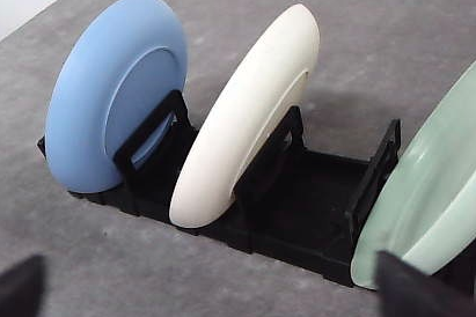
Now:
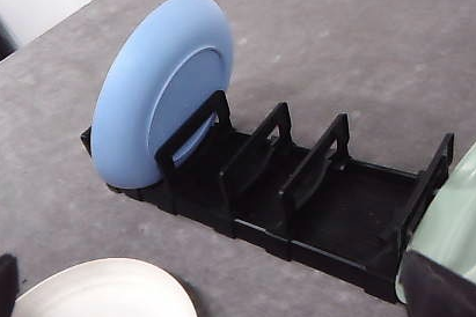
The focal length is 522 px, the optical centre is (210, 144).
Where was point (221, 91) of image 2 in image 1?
[177, 91]
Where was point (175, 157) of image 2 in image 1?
[134, 159]
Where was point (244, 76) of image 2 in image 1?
[202, 75]
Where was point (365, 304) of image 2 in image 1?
[324, 290]
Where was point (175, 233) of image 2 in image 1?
[138, 234]
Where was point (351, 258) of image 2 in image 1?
[310, 246]
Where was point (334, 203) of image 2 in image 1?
[292, 194]
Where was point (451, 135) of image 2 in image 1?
[396, 121]
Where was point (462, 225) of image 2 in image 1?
[412, 206]
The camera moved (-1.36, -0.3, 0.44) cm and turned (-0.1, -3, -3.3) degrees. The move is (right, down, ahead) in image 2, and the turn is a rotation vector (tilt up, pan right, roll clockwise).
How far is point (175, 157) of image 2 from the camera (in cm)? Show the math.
Same point in image 1: (134, 159)
Lens distortion: small
Corrected for the turn = (134, 159) rotated by (0.1, 3, 3.3) degrees = (161, 154)
Shift in x = 161 - 175 = -14 px
Pixels from centre = 161 - 210 = -49 px
Depth = (focal length * move right - pixels from centre * move ahead) / shift = (522 * (-1.36) - (-49) * 0.44) / (-14) = (-709.92 - (-21.56)) / (-14) = -688.36 / (-14) = 49.2 cm
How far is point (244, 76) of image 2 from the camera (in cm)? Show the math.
Same point in image 1: (202, 75)
Lens distortion: small
Corrected for the turn = (202, 75) rotated by (0.1, 3, 3.3) degrees = (233, 74)
Shift in x = 233 - 244 = -11 px
Pixels from centre = 233 - 210 = 23 px
Depth = (focal length * move right - pixels from centre * move ahead) / shift = (522 * (-1.36) - 23 * 0.44) / (-11) = (-709.92 - 10.12) / (-11) = -720.04 / (-11) = 65.5 cm
